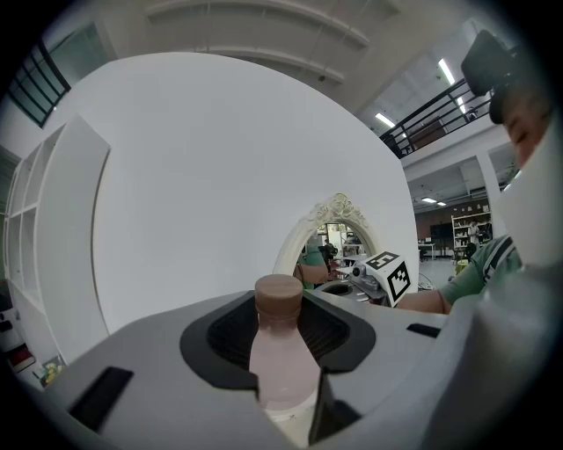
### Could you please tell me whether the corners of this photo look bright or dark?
The corners are dark.

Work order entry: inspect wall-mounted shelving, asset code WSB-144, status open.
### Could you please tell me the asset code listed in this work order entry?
The asset code listed is WSB-144.

### Is the brown cap located at (278, 295) less than 200 millimeters from the camera? Write 1 for yes and 0 for no.
1

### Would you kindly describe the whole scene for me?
A wide-angle view from a gripper shows a bottle with a brown cap and a pale pink body held near the jaws. Behind it are a large white wall, an ornate white-framed mirror and white shelving on the left. On the right, a person in a green top is partly visible near a device with black-and-white square markers, with a larger indoor space beyond.

